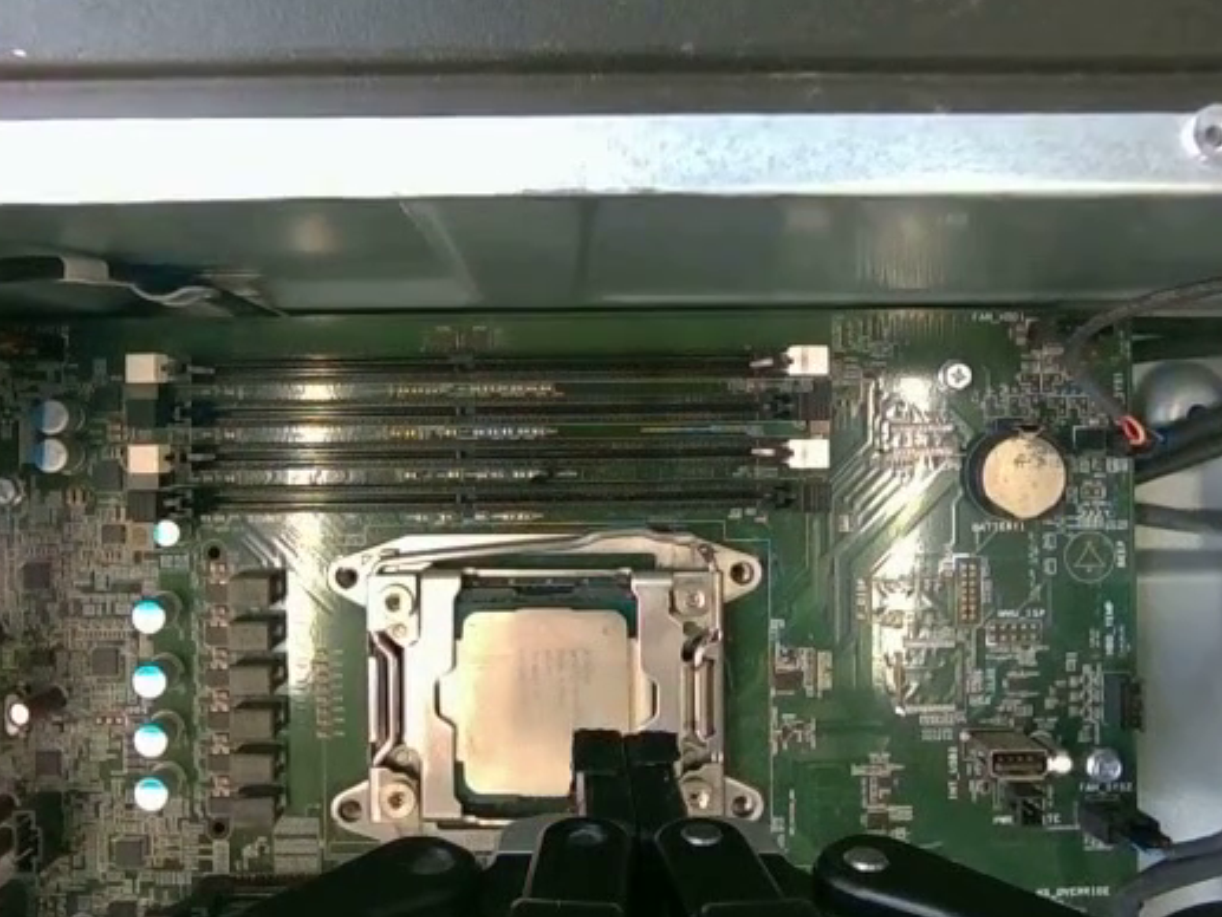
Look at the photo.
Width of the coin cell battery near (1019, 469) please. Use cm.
2.4 cm

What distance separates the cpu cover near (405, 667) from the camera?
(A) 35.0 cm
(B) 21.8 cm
B

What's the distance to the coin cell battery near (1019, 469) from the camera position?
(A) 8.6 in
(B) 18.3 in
A

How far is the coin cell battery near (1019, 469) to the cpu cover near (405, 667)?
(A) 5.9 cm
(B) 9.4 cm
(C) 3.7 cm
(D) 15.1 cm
D

